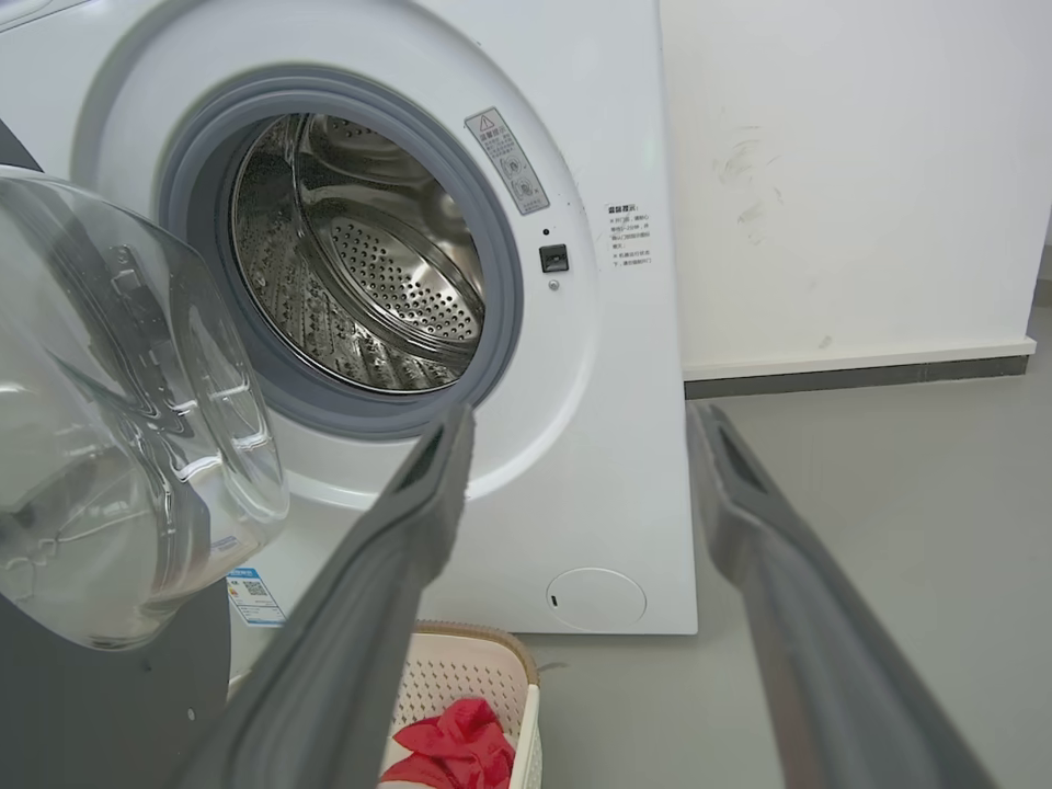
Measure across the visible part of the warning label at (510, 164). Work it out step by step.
Real size ≈ 8.2 cm
Edges: (479, 113), (538, 209)
Apparent size = sqrt((538 - 479)^2 + (209 - 113)^2) = 113 px
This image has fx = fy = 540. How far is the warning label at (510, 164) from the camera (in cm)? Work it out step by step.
Distance from the camera = focal length * real size / apparent size = 540 * 8.2 / 113 = 39.2 cm
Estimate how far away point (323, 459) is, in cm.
58.5
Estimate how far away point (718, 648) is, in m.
0.645
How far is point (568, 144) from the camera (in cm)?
38.8
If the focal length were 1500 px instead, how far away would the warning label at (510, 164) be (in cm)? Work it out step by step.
Distance from the camera = focal length * real size / apparent size = 1500 * 8.2 / 113 = 108.8 cm
